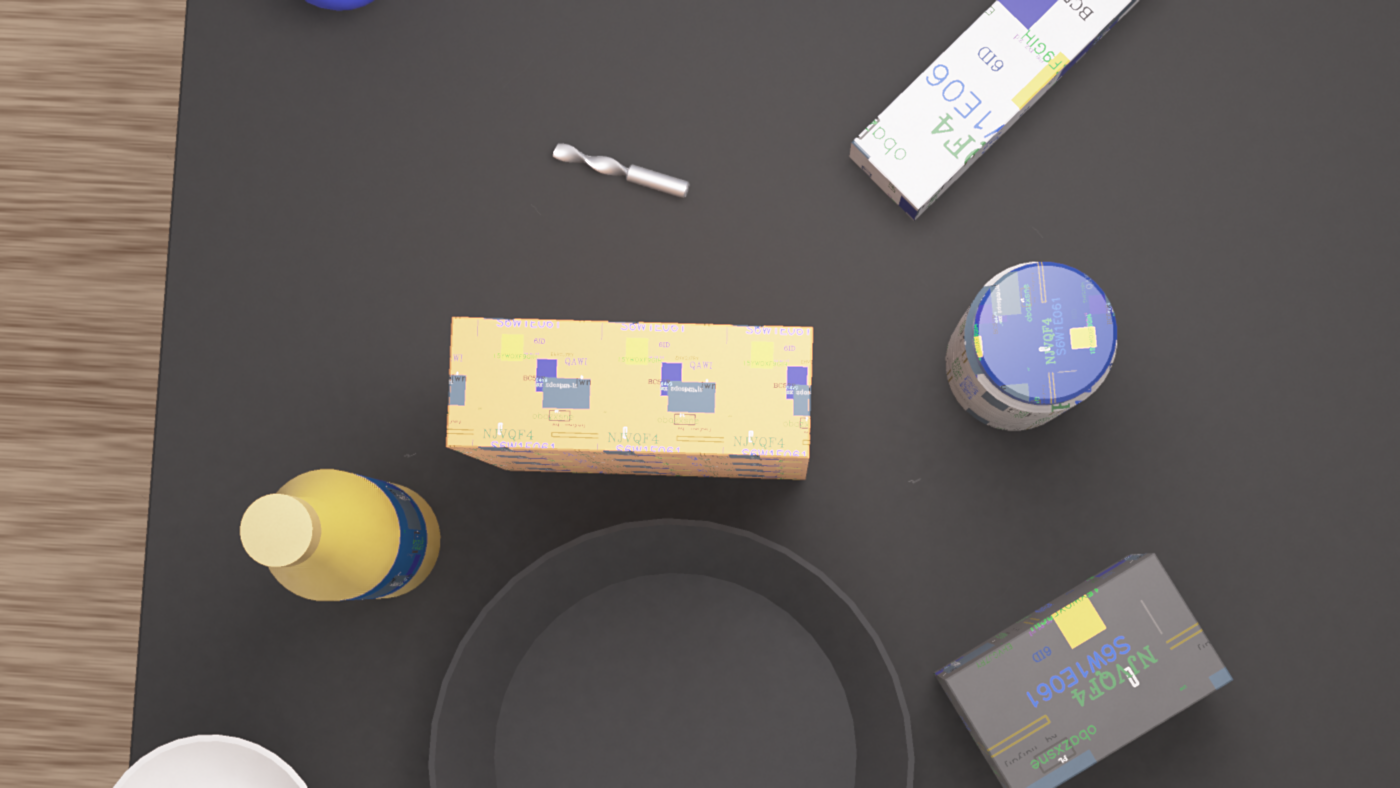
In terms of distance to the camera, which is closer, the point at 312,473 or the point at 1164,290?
the point at 312,473

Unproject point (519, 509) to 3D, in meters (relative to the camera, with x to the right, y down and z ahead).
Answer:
(-0.094, 0.060, 1.100)

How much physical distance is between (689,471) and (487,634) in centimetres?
13.1

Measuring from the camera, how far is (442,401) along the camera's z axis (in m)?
1.106

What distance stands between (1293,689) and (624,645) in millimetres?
342

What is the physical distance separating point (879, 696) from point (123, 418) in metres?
0.957

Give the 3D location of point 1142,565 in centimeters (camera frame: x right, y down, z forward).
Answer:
(21.1, 8.2, 100.4)

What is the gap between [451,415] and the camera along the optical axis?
2.970 ft

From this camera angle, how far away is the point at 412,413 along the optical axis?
43.55 inches

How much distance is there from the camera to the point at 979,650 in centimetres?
104.9

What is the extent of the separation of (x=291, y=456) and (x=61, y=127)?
0.837 meters

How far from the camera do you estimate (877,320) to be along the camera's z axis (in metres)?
1.100

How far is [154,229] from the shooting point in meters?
1.815

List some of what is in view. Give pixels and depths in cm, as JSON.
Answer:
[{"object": "bottle", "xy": [343, 536], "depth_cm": 92.5}]

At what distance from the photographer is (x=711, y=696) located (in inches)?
42.64

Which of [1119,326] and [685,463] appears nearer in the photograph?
[685,463]

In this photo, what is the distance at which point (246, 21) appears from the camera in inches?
44.43

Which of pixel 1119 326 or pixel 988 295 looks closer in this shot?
pixel 988 295
